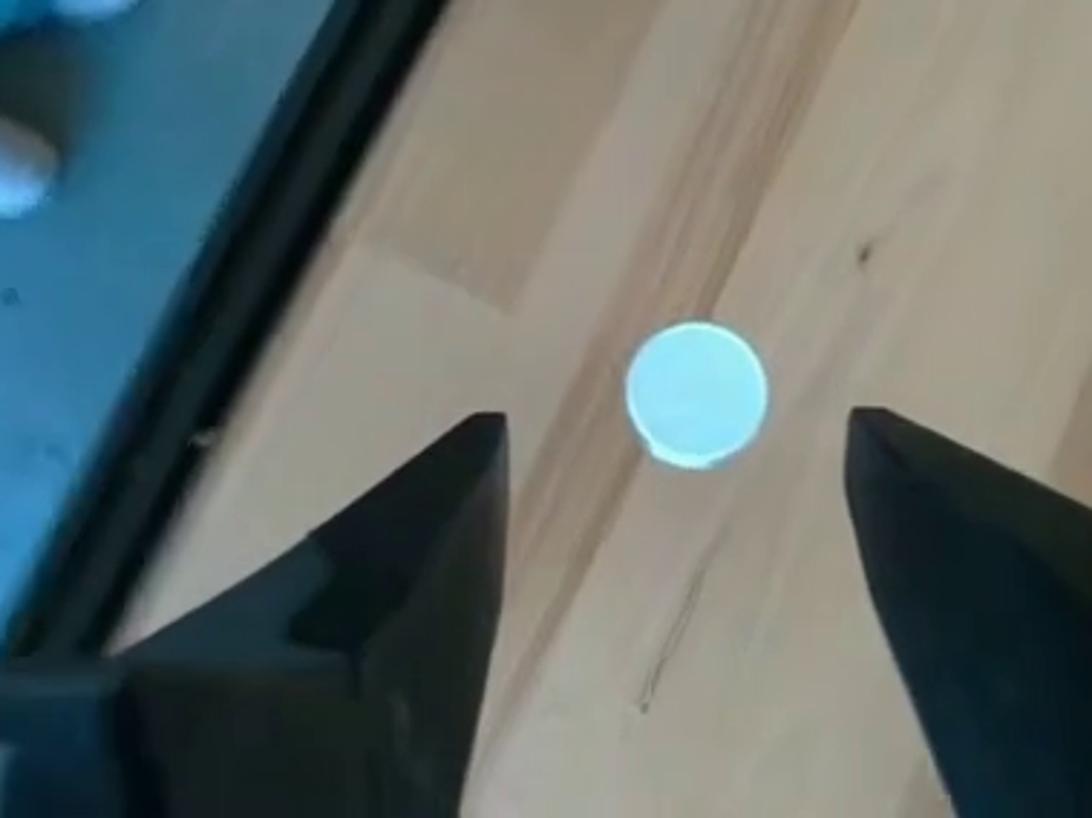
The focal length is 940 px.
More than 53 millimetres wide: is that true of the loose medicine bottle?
Nope.
